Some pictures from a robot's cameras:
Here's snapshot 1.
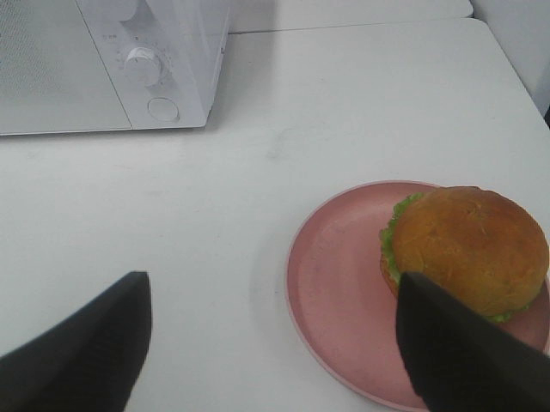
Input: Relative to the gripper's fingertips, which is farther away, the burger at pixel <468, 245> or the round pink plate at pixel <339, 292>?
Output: round pink plate
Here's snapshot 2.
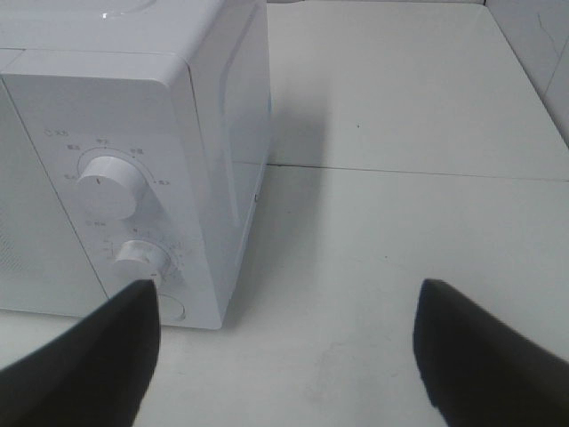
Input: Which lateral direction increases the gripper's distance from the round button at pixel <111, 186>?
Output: right
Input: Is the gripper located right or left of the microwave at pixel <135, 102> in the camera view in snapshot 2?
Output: right
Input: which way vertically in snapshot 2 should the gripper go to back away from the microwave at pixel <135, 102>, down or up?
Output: down
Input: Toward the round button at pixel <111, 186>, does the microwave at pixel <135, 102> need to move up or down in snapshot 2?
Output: down
